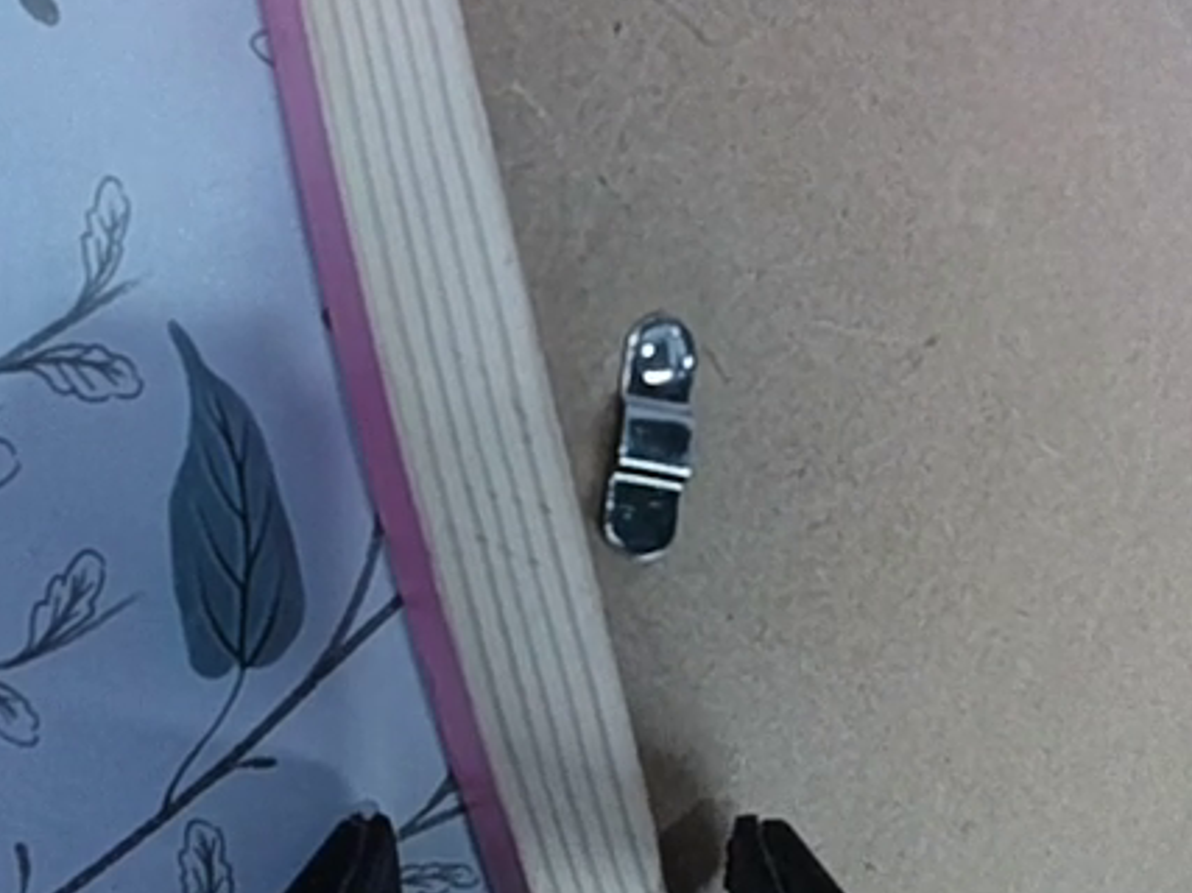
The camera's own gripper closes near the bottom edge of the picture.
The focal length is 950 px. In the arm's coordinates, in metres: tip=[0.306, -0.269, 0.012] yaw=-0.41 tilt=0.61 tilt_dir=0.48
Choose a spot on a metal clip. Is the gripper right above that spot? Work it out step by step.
Metal clip: at (654, 467)
Going straight down, the gripper lands at: (564, 863)
Offset right in the picture ≈ 0.007 m
Offset up in the picture ≈ 0.044 m
Picture right, in the arm's axes = (cos(yaw), sin(yaw)) = (cos(-0.41), sin(-0.41)) = (0.917, -0.399)
Picture up, in the arm's axes = (-sin(yaw), cos(yaw)) = (0.399, 0.917)
Move = offset right × picture right + offset up × picture up = 0.007 × (0.917, -0.399) + 0.044 × (0.399, 0.917) = (0.024, 0.038) m
New position = tip + move = (0.306, -0.269) + (0.024, 0.038) = (0.330, -0.231) m
Distance to move = √(0.024² + 0.038²) = 0.045 m
Lined up (within 0.02 m)? 0.045 ≥ 0.02, so no
